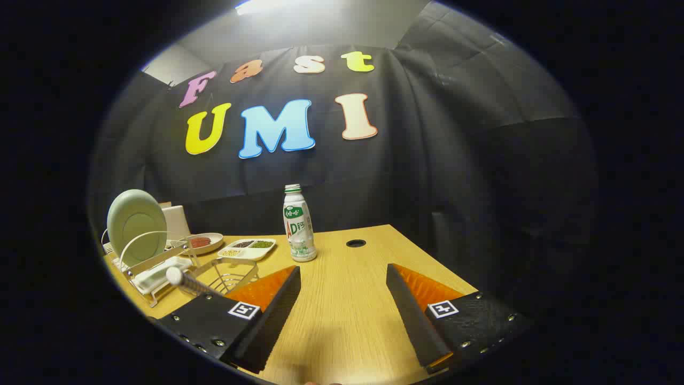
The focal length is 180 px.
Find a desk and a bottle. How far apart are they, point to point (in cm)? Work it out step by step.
Desk: pixel (342, 299), depth ≈ 19.8 cm
Bottle: pixel (298, 224), depth ≈ 35.6 cm
Gap in the image plane ≈ 13.3 cm
Depth gap = 35.6 − 19.8 = 15.8 cm
Total distance = √(gap in the image plane² + depth gap²) = √(13.3² + 15.8²) = 20.7 cm
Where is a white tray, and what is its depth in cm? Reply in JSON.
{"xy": [246, 249], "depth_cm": 37.9}
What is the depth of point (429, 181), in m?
0.705
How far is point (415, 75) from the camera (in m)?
0.662
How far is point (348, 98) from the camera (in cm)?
73.7
